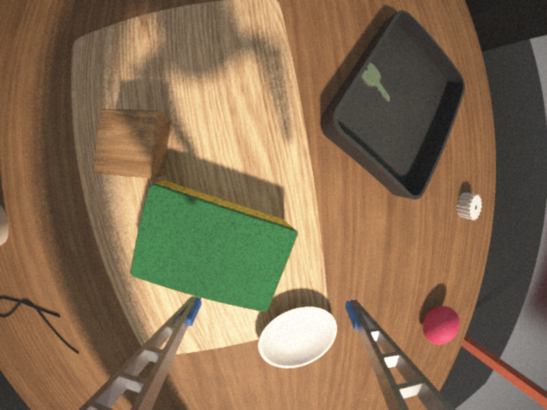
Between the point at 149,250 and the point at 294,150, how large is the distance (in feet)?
0.456

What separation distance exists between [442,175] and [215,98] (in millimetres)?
266

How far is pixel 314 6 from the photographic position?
0.184 meters

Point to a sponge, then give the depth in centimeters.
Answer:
(210, 247), 16.3 centimeters

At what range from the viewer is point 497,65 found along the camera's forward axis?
137.4 centimetres

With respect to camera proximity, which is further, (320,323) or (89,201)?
(320,323)

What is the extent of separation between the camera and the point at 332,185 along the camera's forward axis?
217mm

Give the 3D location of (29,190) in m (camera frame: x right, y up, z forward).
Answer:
(-0.236, 0.014, 0.152)

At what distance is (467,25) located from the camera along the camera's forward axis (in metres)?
0.230

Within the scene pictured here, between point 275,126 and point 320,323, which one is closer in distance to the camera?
point 275,126

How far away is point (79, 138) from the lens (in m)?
0.160

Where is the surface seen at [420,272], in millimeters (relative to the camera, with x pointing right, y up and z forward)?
(185, -85, 263)

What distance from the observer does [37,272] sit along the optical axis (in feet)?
0.536

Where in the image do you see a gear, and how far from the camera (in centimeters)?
[469, 206], 24.3 centimeters

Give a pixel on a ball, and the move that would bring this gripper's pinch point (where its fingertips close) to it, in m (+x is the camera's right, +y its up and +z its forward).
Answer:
[441, 325], offset (0.220, -0.109, 0.130)

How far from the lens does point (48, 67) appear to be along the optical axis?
0.137m

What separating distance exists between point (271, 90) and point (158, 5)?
140 millimetres

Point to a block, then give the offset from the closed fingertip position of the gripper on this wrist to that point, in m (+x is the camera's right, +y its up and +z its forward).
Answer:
(132, 143), offset (-0.090, 0.088, 0.024)

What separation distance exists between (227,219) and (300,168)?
8.1 centimetres

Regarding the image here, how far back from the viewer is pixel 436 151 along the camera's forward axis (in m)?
0.215

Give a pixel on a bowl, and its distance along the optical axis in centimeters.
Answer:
(297, 337), 23.2 centimeters

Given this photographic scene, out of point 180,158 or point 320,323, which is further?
point 320,323

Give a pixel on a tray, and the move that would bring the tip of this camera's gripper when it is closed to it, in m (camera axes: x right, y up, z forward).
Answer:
(408,113), offset (0.143, 0.146, 0.110)
